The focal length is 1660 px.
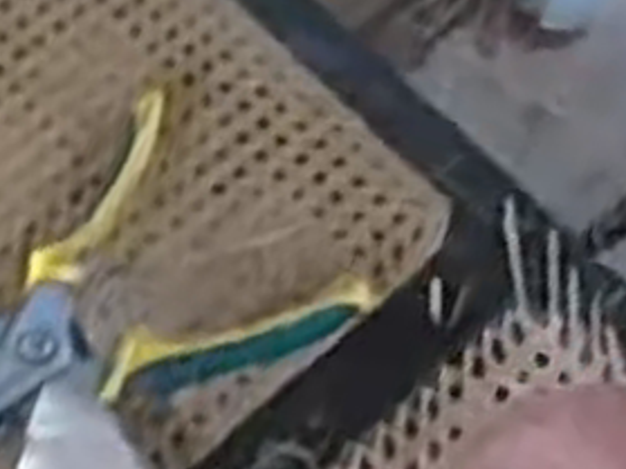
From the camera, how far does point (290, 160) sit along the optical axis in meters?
0.744

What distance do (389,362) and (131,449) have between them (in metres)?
0.115

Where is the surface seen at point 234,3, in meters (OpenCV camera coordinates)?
(-0.036, -0.107, 0.767)

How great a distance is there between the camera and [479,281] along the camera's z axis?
712 mm

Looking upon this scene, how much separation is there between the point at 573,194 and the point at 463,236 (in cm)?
84.5

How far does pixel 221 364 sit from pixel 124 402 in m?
0.042

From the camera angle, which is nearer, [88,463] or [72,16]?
[88,463]

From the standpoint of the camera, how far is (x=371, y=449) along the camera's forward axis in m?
0.693

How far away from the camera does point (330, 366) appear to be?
27.74 inches

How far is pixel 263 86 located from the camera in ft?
2.480

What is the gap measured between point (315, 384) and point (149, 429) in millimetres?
72

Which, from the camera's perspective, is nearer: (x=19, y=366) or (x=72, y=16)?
(x=19, y=366)

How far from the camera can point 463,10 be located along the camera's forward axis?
157.4 cm

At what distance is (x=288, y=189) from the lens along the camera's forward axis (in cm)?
73.9

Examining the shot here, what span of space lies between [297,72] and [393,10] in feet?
2.665

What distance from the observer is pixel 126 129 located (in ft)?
2.366

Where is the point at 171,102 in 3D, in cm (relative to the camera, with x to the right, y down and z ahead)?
(-6.3, -5.9, 74.5)

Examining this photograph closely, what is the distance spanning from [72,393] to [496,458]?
6.96 inches

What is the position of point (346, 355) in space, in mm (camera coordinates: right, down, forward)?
(14, 51, 705)

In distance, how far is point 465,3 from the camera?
1.572 m
